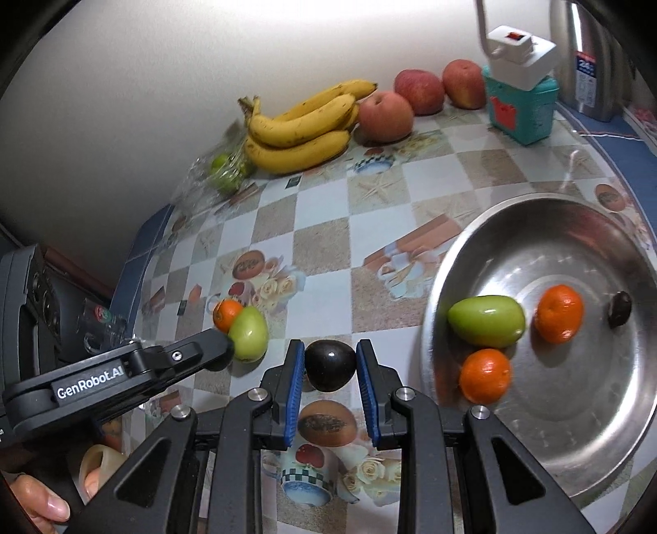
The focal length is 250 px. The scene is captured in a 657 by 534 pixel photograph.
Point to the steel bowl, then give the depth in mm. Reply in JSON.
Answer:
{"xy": [513, 206], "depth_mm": 153}

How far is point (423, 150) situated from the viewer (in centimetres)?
25.7

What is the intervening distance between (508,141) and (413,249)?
202 mm

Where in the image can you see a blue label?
(586, 66)

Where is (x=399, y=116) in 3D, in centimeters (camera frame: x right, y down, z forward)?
(8.8, -20.0, 24.7)

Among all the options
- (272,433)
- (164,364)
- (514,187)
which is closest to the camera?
(272,433)

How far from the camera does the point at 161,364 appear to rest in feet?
0.341

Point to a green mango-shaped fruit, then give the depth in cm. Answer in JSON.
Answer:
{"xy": [487, 321], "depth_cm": 13.5}

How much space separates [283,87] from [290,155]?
0.163 metres

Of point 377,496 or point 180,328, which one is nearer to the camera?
point 377,496

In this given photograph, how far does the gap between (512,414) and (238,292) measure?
30.1cm

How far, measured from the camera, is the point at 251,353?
0.214 metres

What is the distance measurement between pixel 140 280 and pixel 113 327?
130 millimetres

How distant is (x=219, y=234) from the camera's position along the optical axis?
359mm

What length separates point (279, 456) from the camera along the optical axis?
18.3cm

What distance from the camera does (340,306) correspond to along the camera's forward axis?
0.733 ft

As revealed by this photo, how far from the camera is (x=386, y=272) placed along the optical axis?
8.54 inches

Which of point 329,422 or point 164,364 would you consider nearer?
point 164,364

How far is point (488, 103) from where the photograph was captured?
20.6 cm

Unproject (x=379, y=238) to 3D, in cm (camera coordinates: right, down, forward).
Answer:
(5.0, -4.3, 23.5)
